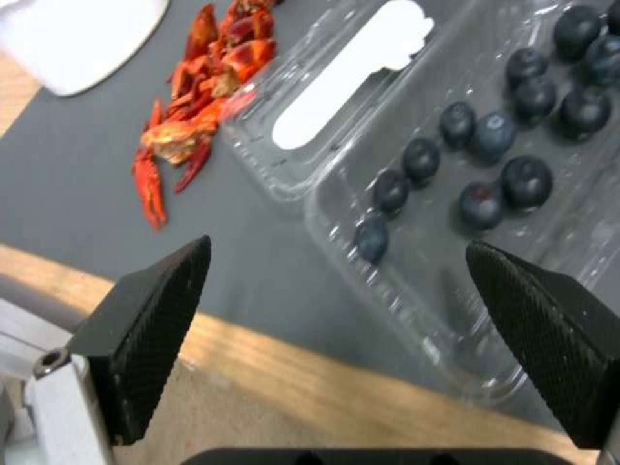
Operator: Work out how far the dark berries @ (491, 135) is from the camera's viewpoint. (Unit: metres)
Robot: 0.163 metres from the camera.
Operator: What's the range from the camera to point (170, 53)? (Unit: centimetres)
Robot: 35.5 centimetres from the camera.
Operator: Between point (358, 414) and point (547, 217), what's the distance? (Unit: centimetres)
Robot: Close to 11.1 centimetres.
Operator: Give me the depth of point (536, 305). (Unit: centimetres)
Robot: 8.5 centimetres or so.
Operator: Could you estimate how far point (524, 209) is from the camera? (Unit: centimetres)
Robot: 14.9 centimetres.
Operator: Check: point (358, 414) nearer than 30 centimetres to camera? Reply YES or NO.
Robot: YES
